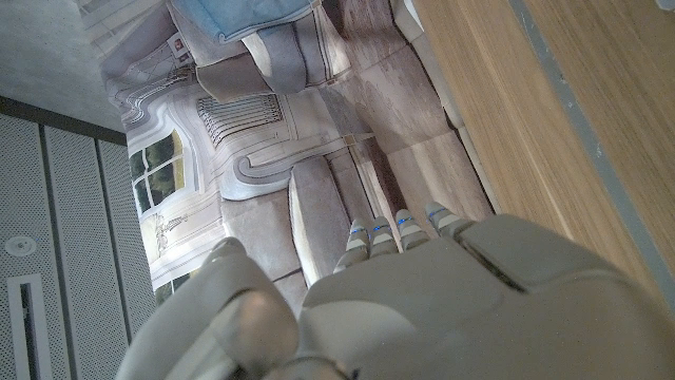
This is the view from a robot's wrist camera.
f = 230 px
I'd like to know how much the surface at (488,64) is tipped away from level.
0 deg
